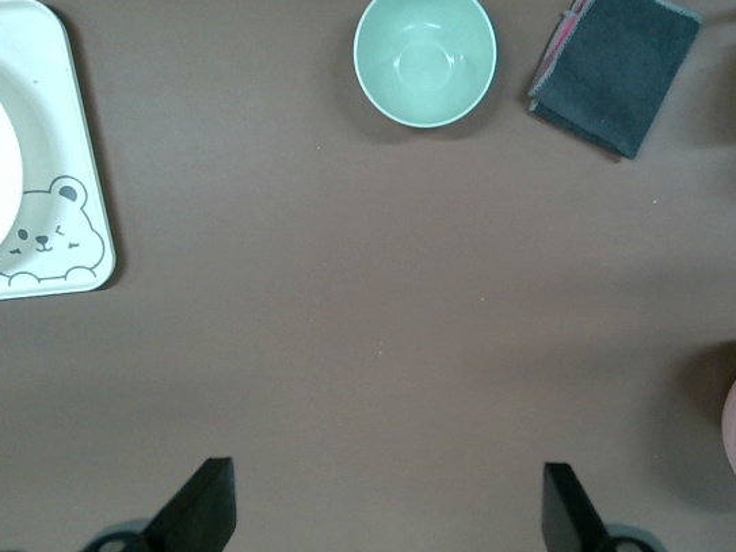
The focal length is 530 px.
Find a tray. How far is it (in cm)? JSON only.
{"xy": [58, 250], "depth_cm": 51.3}
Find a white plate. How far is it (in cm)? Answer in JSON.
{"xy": [7, 168], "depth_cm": 49.7}
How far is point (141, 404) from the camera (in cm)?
54.8
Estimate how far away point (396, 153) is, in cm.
50.7
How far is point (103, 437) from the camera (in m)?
0.553
